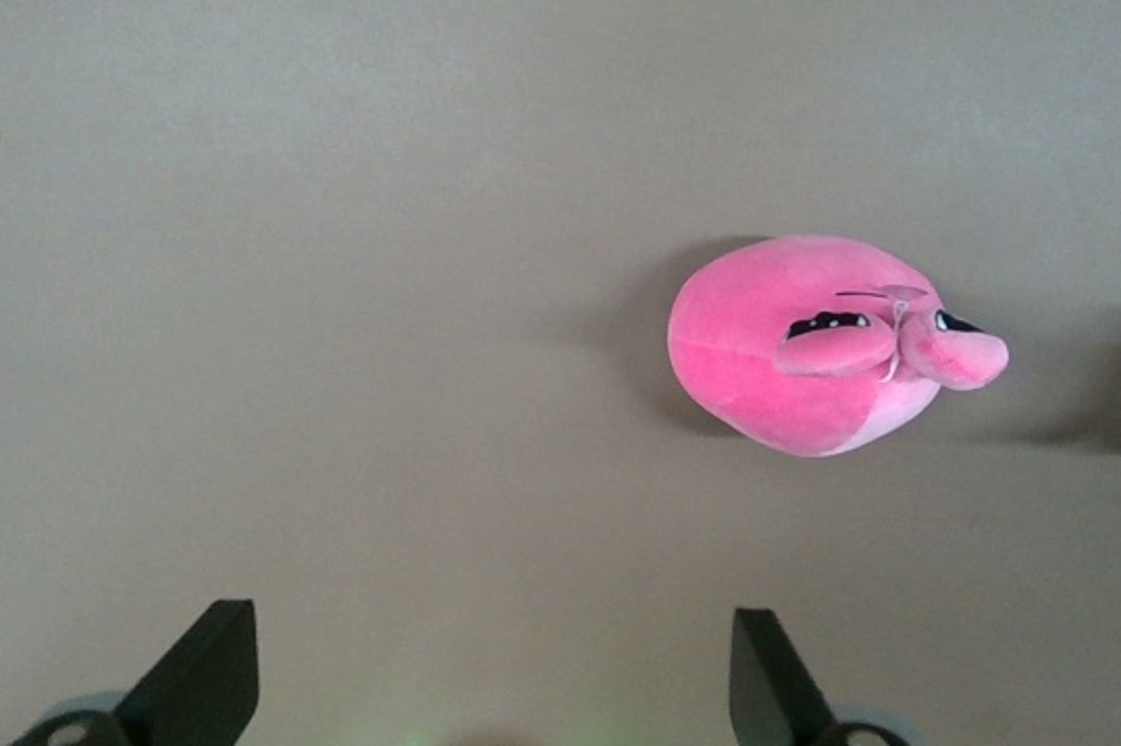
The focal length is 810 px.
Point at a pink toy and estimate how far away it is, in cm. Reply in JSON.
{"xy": [814, 343], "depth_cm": 43.2}
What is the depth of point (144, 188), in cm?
59.6
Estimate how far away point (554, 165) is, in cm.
58.1
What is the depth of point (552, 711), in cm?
68.0
